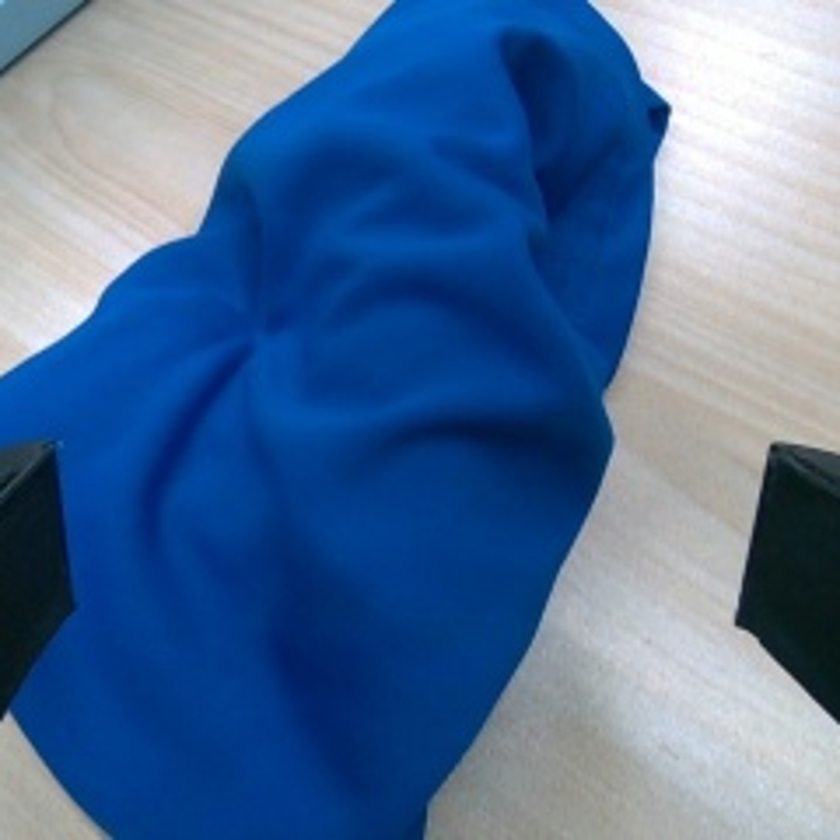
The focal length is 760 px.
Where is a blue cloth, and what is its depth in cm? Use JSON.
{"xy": [313, 397], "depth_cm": 12.5}
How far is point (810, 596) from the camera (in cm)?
8.2
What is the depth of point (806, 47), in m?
0.206
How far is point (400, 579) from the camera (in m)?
0.109
